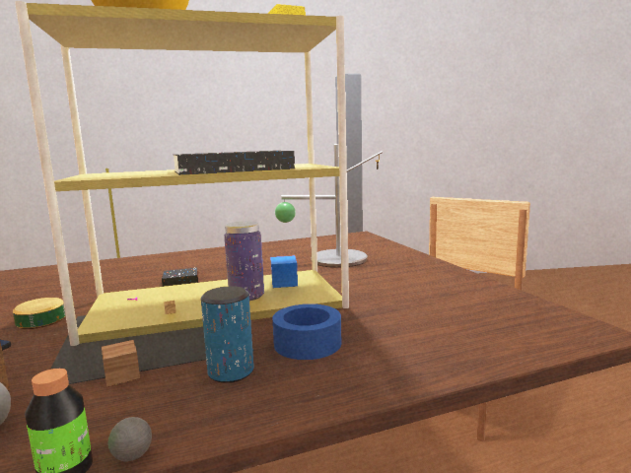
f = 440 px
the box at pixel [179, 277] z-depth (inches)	40.2
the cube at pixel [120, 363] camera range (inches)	23.9
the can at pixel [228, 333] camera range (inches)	23.1
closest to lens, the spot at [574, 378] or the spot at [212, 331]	spot at [212, 331]
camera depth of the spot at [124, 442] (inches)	17.4
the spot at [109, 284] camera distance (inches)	42.3
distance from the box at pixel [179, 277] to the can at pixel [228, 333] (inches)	18.8
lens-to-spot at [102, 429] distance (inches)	20.3
